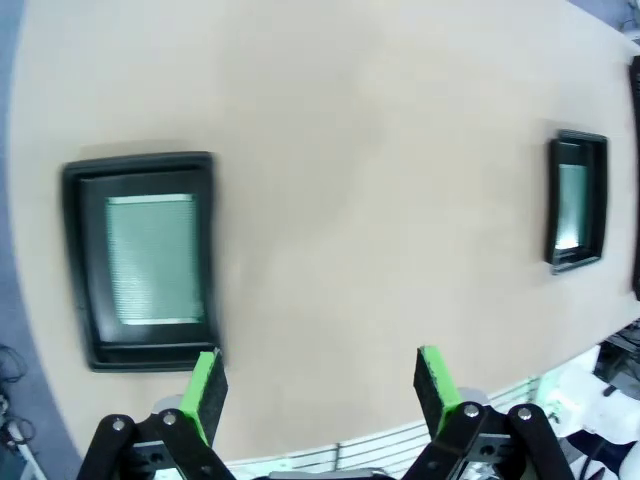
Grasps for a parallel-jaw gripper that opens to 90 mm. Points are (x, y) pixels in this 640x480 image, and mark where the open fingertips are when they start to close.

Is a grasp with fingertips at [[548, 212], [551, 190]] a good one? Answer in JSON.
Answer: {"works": false, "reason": "too_narrow"}

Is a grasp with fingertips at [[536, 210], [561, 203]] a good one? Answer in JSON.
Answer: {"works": true}

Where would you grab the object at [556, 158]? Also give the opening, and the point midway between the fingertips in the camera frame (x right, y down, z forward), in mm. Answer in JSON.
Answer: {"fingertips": [[581, 273], [582, 238]], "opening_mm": 57, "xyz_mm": [396, 17, 446]}

